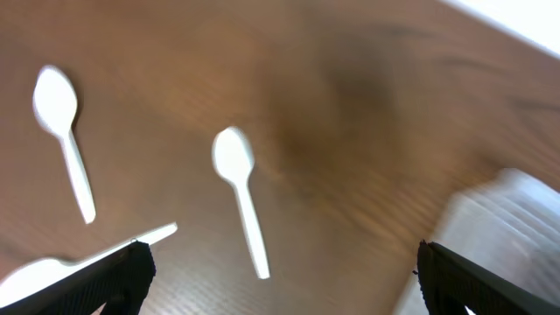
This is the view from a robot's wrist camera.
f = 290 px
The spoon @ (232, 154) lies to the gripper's left.
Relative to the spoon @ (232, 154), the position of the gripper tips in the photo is lower.
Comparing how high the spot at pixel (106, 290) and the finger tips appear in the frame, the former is lower.
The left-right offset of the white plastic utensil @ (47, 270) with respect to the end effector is 23 centimetres left.
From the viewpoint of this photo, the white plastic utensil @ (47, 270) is 28 centimetres away.
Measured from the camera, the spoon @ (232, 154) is 32 centimetres away.
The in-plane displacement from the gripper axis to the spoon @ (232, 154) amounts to 6 centimetres left and 6 centimetres down.
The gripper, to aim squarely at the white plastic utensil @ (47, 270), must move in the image down.
